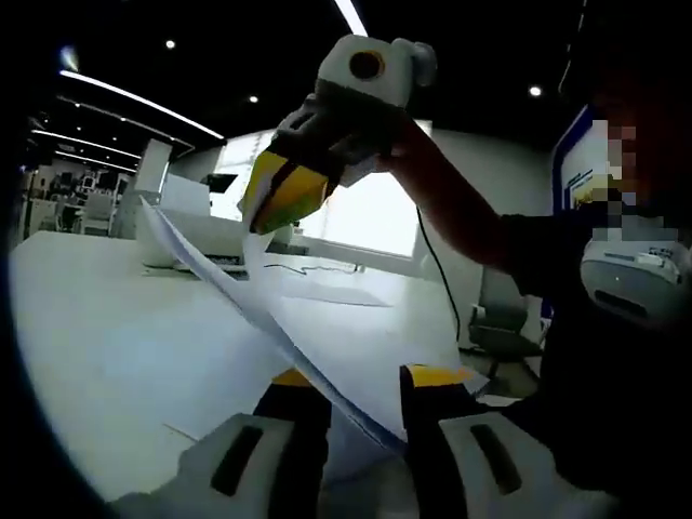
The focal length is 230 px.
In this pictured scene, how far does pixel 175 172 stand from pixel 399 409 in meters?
7.36

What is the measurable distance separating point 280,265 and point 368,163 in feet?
3.07

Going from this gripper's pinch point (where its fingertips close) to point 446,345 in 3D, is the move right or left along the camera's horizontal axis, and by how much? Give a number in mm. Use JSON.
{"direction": "right", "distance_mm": 149}

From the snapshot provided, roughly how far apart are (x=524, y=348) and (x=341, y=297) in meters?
1.36

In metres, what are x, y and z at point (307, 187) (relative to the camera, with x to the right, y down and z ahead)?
(-0.030, -0.040, 0.119)

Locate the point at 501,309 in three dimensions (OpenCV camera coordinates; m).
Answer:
(1.074, 0.380, 1.482)

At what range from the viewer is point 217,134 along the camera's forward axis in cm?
322.2

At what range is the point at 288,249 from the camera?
96.50 inches

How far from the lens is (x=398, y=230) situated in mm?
2582

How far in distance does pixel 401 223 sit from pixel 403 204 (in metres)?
0.22

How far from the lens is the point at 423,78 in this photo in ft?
0.44

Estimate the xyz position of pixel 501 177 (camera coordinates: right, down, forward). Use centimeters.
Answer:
(161.8, -95.4, 214.9)

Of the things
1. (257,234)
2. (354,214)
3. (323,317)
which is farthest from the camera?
(354,214)

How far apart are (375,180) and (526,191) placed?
1854 millimetres

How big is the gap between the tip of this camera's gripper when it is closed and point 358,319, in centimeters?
31.7

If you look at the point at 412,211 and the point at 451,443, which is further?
the point at 412,211

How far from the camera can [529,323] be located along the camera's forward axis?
1.93 metres

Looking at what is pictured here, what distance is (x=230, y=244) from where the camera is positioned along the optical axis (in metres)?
0.60

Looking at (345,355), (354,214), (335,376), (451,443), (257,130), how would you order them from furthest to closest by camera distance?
(257,130)
(354,214)
(345,355)
(335,376)
(451,443)

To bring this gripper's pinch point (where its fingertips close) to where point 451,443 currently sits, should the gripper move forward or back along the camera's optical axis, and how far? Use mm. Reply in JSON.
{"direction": "back", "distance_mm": 79}

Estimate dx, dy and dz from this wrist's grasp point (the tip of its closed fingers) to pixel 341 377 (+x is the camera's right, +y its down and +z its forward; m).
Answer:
(-0.018, 0.069, 0.085)

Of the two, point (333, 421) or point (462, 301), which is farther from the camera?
point (462, 301)

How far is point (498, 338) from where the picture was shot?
4.071 ft

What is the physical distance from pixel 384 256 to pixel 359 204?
71.7 cm

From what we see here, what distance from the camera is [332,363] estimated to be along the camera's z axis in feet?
0.78

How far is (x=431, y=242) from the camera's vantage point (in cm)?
243.0
